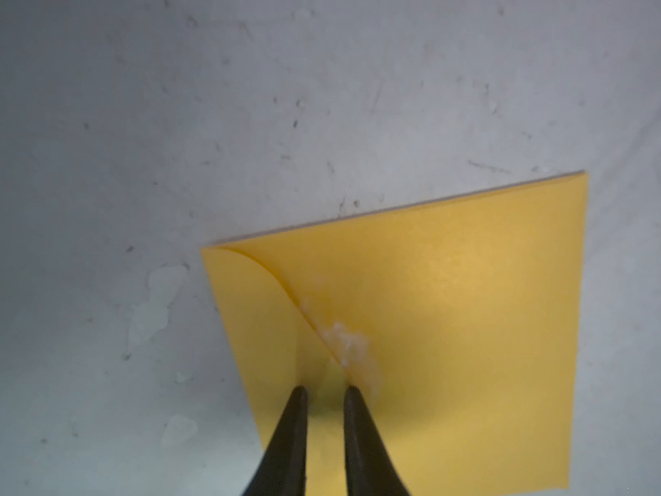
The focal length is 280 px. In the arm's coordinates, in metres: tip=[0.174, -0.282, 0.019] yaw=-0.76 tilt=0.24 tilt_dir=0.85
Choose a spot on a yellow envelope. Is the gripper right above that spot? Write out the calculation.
Yellow envelope: at (422, 302)
Spot straight below the gripper: (329, 399)
Offset right in the image ≈ 0.029 m
Offset up in the image ≈ 0.035 m
Image right, in the arm's axes = (cos(yaw), sin(yaw)) = (cos(-0.76), sin(-0.76)) = (0.725, -0.689)
Image up, in the arm's axes = (-sin(yaw), cos(yaw)) = (0.689, 0.725)
Move = offset right · image right + offset up · image up = 0.029 · (0.725, -0.689) + 0.035 · (0.689, 0.725) = (0.045, 0.005) m
Target = tip + move = (0.174, -0.282) + (0.045, 0.005) = (0.219, -0.277) m
Length of the move = √(0.045² + 0.005²) = 0.045 m
Lined up (within 0.02 m)? 0.045 ≥ 0.02, so no
